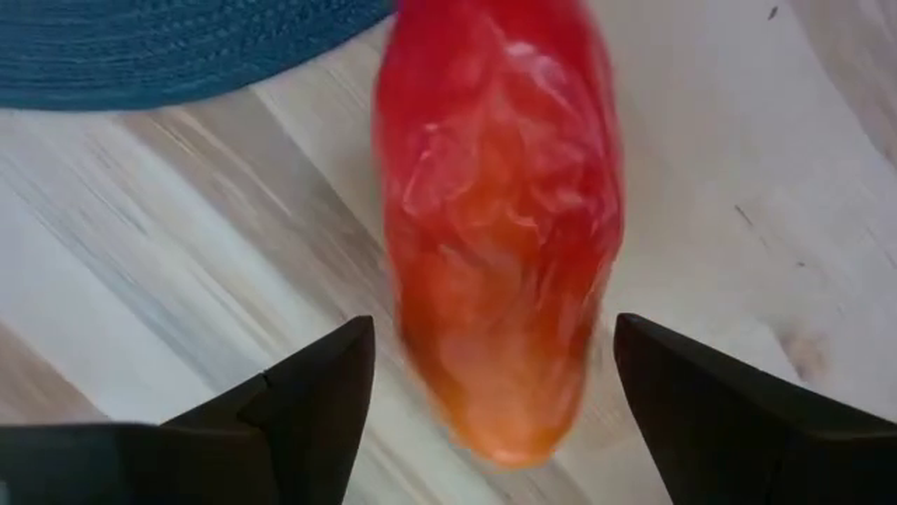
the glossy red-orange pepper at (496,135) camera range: 9.7 centimeters
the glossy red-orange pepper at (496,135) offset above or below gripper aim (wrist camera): 4.7 centimeters up
